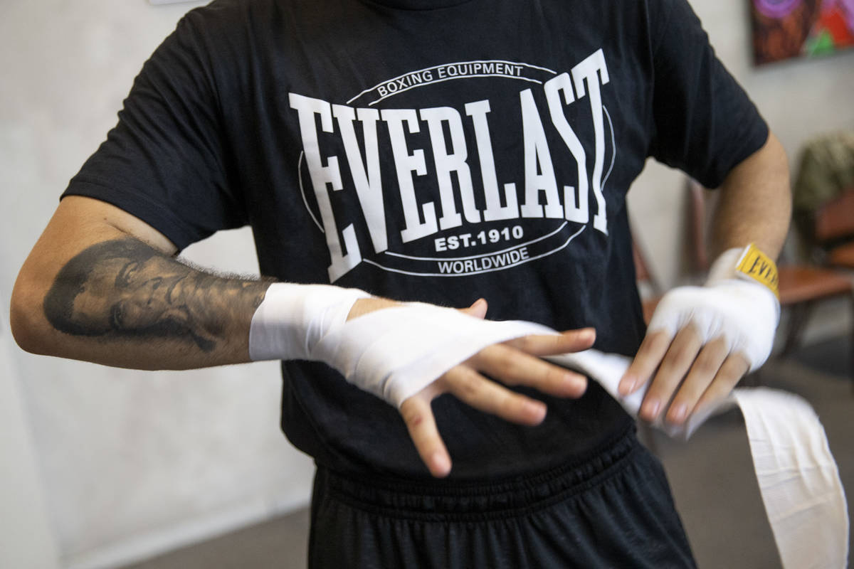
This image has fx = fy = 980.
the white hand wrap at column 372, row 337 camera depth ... 30 in
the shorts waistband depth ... 37 in
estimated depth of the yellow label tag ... 39 in
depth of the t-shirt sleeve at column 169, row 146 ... 35 in
